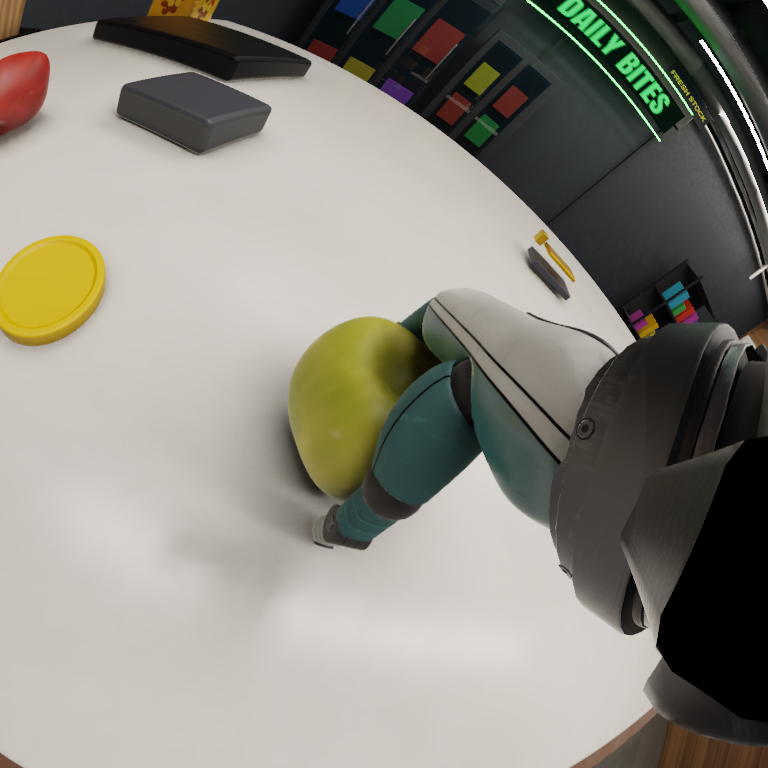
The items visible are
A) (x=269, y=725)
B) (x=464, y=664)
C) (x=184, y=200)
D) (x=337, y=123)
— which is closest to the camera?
(x=269, y=725)

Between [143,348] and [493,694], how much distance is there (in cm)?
31.2

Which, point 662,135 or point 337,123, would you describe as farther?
point 662,135

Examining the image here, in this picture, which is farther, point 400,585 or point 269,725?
point 400,585

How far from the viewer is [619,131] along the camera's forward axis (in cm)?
246.9

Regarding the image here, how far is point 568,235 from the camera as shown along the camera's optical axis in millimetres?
3748

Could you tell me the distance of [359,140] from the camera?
44.7 cm

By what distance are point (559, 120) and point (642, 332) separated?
2987 millimetres

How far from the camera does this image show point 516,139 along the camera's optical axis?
302.3 cm

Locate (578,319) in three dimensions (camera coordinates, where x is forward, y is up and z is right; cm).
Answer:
(66.5, 14.7, 44.3)

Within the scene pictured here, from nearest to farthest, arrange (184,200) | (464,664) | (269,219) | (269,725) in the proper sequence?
(269,725) → (464,664) → (184,200) → (269,219)

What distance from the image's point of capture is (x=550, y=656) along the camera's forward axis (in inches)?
7.69

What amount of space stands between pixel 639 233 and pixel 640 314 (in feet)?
3.744

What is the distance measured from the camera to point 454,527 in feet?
0.679

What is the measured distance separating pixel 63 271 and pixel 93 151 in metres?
0.161

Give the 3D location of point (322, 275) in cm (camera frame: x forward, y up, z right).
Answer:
(24.5, 8.3, -4.7)

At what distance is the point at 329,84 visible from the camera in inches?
23.07

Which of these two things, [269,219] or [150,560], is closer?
[150,560]

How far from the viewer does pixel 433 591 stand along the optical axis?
0.175m

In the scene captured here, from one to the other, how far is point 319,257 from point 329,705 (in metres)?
0.299

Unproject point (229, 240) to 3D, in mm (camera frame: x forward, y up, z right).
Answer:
(208, 103, -111)

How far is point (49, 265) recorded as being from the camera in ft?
0.373

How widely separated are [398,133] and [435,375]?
2.485 feet
